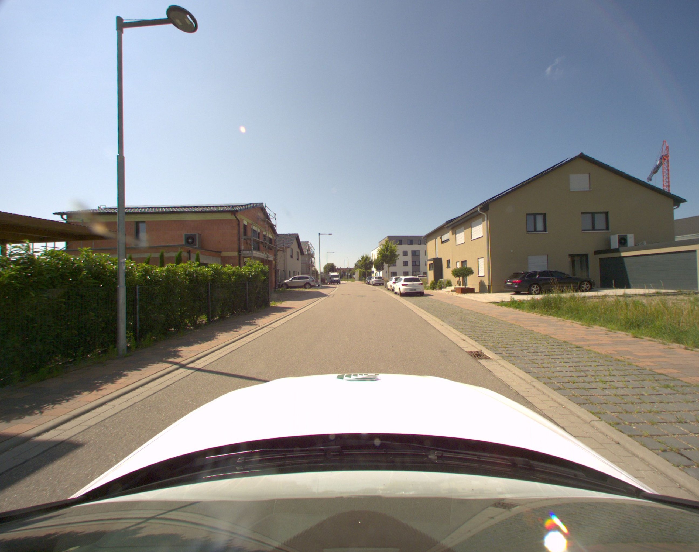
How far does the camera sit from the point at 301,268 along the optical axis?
49.8 metres

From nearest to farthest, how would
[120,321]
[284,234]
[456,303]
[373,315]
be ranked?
[120,321] → [373,315] → [456,303] → [284,234]

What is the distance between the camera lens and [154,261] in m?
14.1

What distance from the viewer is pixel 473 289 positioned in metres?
18.9

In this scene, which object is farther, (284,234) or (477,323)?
(284,234)

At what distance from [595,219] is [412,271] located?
53.7 metres

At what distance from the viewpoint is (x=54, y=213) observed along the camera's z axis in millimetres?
17375

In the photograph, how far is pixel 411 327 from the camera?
309 inches

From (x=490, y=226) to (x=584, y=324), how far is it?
12.4 m

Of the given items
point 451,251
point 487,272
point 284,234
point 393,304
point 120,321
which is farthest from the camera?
point 284,234

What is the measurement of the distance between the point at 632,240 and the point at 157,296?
25.6m

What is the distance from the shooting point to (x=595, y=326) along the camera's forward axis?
6823 mm

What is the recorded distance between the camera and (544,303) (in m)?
9.60

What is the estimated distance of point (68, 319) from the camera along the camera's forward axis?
456cm

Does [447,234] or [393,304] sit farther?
[447,234]

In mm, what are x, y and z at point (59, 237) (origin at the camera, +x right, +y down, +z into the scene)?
(-8712, -1072, 7722)

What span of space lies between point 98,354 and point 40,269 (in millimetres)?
1602

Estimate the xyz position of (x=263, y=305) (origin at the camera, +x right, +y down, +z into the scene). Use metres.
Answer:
(-4.19, 1.42, 12.02)

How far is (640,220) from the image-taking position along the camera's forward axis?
714 inches

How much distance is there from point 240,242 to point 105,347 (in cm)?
1459

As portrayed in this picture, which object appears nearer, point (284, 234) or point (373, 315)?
point (373, 315)

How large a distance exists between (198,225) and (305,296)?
8.85 metres

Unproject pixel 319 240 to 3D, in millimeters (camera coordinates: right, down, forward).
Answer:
(-4079, -3926, 30444)
